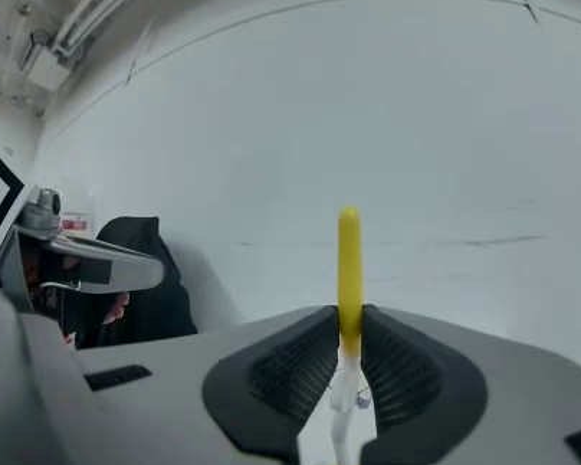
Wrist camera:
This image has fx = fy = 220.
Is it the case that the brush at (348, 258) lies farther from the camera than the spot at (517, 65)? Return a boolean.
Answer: false
